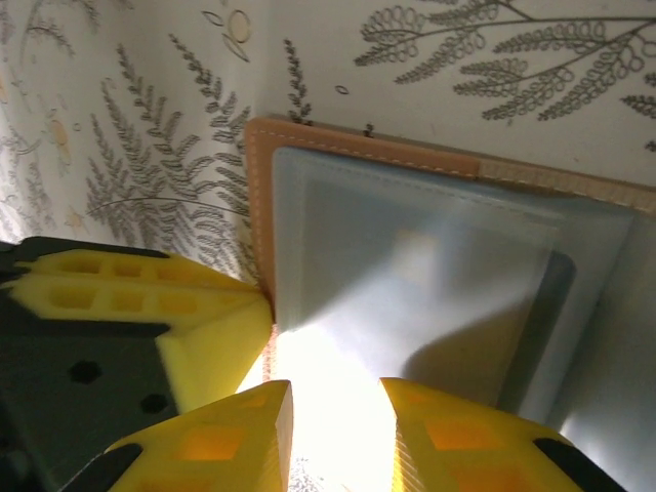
1. I'd like the distance from the camera to the surface at 616,213. (Unit: centimetres)
The surface at 616,213 lies at roughly 6.2 cm from the camera.
2. I'd like the distance from the camera to the surface at 606,466. (Unit: centimetres)
The surface at 606,466 lies at roughly 7.5 cm from the camera.
3. I'd like the distance from the camera to the surface at 304,320. (Unit: centimetres)
The surface at 304,320 lies at roughly 10.7 cm from the camera.
4. I'd like the distance from the camera to the surface at 421,241. (Unit: centimetres)
The surface at 421,241 lies at roughly 7.7 cm from the camera.
5. I'd like the distance from the camera to the surface at 317,464. (Unit: centimetres)
The surface at 317,464 lies at roughly 14.5 cm from the camera.
6. I'd like the distance from the camera to the surface at 625,249. (Unit: centimetres)
The surface at 625,249 lies at roughly 6.6 cm from the camera.
7. How far is the surface at 38,291 from me, looking through this camera? (Unit: centimetres)
In camera coordinates, the surface at 38,291 has a depth of 9.2 cm.
